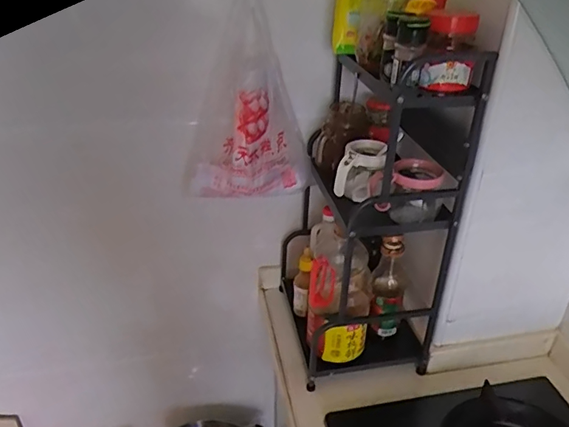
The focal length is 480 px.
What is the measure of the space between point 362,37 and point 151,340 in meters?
0.955

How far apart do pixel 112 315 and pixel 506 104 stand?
3.331ft

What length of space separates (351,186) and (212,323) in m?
0.681

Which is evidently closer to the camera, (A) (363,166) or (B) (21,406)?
(A) (363,166)

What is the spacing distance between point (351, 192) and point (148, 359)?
81.8 cm

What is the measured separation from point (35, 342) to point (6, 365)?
8.9 cm

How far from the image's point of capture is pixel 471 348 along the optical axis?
0.912 meters

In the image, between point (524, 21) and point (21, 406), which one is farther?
point (21, 406)

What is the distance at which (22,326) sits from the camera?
115.2 centimetres

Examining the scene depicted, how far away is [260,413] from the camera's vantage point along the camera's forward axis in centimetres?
140.4

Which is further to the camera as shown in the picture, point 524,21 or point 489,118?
point 489,118

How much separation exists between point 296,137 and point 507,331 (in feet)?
1.793

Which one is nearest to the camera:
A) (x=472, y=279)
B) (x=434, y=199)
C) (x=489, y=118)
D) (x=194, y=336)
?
(x=489, y=118)

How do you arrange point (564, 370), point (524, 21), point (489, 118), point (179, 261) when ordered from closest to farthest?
point (524, 21), point (489, 118), point (564, 370), point (179, 261)

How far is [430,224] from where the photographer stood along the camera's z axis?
75.6cm

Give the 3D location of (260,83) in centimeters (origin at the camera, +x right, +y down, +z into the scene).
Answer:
(-4.0, -21.5, 78.9)

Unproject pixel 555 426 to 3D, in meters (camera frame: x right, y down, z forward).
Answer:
(0.421, 0.331, 0.744)

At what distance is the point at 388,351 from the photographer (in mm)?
917

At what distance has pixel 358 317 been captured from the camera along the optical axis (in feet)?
2.748

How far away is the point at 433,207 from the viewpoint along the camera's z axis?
2.460 feet

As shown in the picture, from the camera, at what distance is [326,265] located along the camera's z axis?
85.7 cm

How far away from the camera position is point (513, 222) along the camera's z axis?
78.0 cm

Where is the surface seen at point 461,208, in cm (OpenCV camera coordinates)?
(27.4, -0.8, 74.1)
